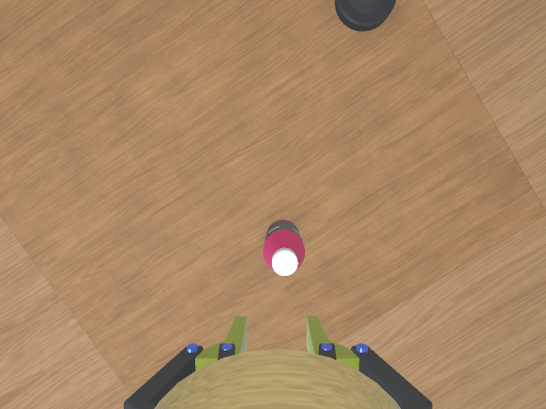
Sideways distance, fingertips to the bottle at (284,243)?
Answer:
Right: 1.0 centimetres
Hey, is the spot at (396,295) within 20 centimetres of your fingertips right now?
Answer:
Nope
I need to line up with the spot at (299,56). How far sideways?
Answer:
Right: 3.6 centimetres
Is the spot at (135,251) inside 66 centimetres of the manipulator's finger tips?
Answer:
Yep
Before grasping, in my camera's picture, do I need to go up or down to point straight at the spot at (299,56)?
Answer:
Up
